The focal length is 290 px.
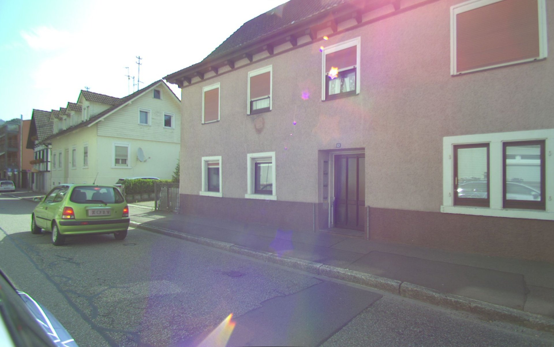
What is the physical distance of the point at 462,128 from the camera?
568 centimetres

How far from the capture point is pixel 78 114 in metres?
22.6

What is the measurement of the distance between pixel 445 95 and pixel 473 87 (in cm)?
47

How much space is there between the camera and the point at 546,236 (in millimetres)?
4898

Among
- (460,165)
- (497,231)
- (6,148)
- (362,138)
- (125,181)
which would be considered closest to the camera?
(497,231)

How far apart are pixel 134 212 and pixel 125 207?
36 cm

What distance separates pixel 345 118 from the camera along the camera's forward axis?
7.31m

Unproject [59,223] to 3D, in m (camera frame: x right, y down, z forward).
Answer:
(-4.86, 1.12, 6.55)

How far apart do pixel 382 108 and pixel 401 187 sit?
181 cm

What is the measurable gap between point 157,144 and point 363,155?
1874cm

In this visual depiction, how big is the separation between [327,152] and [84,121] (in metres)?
20.8

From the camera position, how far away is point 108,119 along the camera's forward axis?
19.8 m

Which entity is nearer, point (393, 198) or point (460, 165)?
point (460, 165)

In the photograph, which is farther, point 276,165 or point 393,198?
point 276,165

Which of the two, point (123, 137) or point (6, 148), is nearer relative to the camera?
point (123, 137)

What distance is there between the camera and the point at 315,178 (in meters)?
7.89

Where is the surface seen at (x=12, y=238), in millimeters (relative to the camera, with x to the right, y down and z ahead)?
(-6795, 1670, 7528)

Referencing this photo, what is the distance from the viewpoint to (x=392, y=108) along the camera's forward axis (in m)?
6.55

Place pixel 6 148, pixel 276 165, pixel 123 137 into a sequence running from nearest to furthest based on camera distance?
pixel 276 165
pixel 123 137
pixel 6 148

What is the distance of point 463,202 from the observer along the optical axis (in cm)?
583

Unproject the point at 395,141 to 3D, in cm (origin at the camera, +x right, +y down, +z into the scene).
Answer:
(277, -69, 651)

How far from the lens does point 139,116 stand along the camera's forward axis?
21476 mm

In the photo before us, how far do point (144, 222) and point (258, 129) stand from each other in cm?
525
